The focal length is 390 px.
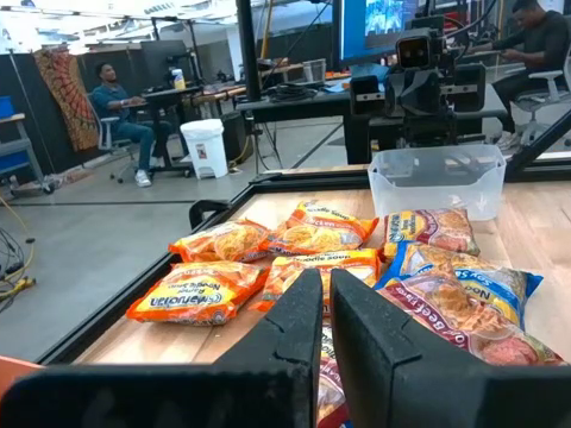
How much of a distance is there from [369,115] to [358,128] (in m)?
0.53

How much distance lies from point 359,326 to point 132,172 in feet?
17.35

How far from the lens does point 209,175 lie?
4.29 meters

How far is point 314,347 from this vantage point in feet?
0.21

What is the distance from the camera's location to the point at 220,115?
16.270 ft

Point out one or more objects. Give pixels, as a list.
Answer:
- clear plastic bin (435, 178)

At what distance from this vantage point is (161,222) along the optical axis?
322.3cm

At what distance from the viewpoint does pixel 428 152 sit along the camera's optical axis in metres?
0.57

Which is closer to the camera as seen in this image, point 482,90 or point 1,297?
point 482,90

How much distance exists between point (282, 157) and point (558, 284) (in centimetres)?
383.4

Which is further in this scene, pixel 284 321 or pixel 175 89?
pixel 175 89

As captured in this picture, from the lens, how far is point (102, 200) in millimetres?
4096

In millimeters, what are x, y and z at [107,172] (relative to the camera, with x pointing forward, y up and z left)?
(5254, 557, 2417)

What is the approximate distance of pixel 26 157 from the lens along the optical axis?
178.87 inches

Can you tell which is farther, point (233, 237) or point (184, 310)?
point (233, 237)

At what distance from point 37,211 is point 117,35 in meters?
2.66

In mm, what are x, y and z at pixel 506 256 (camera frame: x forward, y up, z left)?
(459, -51, -266)

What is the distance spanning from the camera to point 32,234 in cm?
340.5
